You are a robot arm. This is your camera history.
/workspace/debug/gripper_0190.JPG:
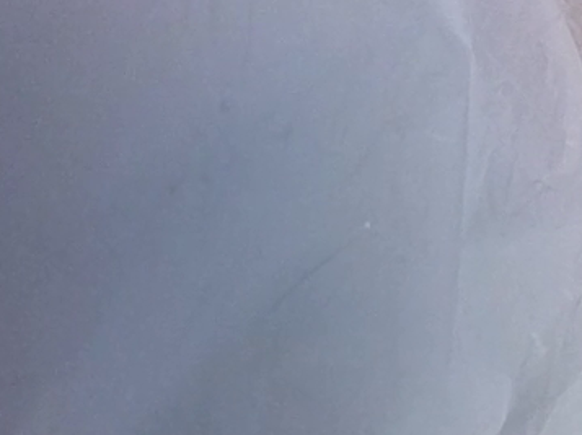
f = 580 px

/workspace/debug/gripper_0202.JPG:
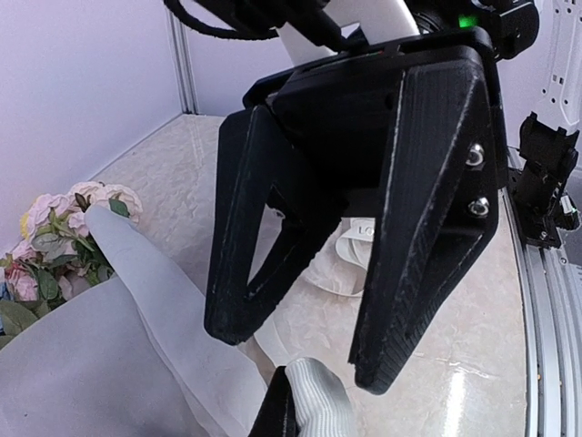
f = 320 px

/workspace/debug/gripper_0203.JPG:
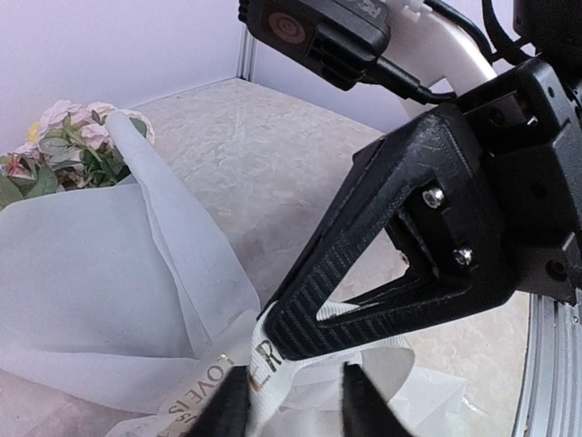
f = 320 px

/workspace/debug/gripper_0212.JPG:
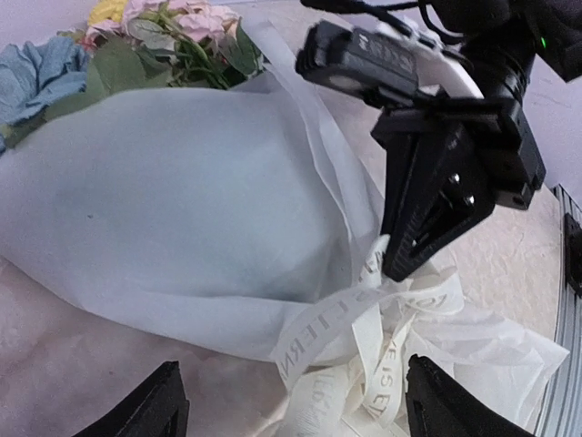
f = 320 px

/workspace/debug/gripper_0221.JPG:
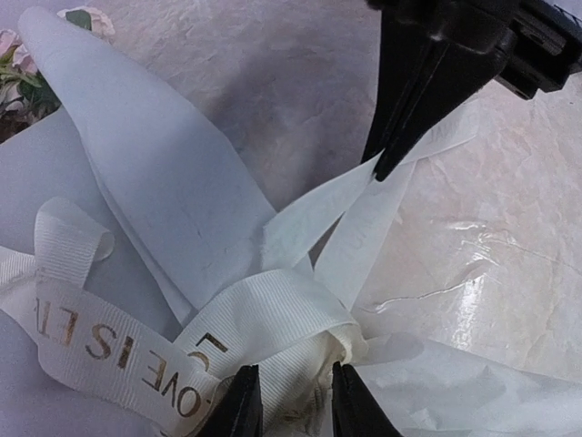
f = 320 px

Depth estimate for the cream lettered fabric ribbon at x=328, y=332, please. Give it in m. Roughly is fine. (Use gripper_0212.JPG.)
0.13
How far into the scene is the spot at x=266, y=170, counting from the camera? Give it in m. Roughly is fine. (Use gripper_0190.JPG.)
0.10
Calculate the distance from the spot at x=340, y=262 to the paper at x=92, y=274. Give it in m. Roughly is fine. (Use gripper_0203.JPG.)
0.19
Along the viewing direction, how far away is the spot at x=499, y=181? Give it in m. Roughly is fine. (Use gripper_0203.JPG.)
0.08
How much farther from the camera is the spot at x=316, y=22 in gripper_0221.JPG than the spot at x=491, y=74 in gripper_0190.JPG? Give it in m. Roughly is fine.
0.13
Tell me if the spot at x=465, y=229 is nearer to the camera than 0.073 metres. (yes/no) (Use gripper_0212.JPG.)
No
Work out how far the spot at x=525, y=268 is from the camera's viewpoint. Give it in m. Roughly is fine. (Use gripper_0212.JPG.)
0.33
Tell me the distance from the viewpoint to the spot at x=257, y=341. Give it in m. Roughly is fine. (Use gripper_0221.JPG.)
0.09
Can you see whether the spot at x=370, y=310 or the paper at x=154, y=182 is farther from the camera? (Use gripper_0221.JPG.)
spot at x=370, y=310
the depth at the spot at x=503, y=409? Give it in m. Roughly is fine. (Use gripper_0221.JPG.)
0.06
